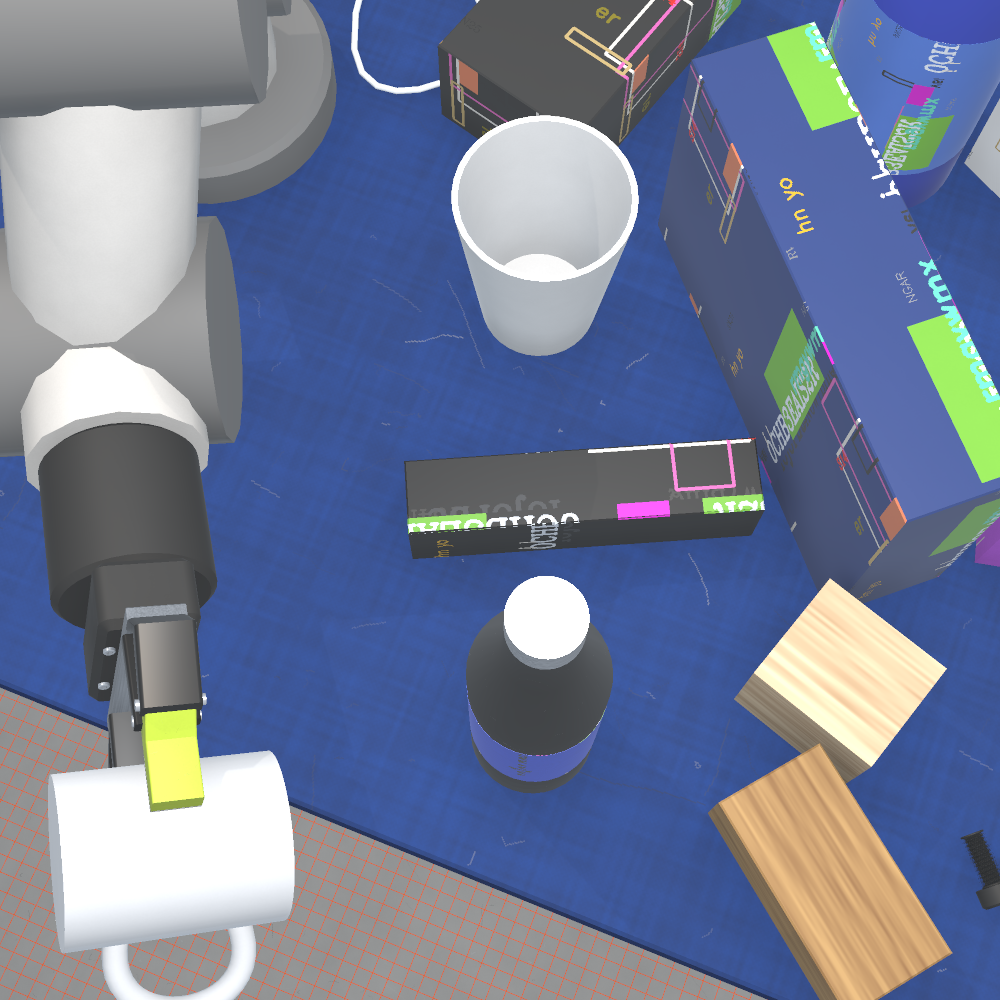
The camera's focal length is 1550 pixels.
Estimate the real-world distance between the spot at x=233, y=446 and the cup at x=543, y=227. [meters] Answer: 0.199 meters
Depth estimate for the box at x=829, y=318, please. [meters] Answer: 0.660 meters
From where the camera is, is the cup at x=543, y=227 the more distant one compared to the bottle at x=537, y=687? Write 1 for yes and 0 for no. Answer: 1
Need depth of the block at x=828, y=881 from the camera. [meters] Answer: 0.699 meters
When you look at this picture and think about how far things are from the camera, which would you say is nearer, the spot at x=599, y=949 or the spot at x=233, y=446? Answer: The spot at x=233, y=446
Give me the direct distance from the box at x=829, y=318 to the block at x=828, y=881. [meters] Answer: 0.253 meters
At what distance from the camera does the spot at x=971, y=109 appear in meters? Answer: 0.766 meters
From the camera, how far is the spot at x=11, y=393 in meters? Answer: 0.687 meters
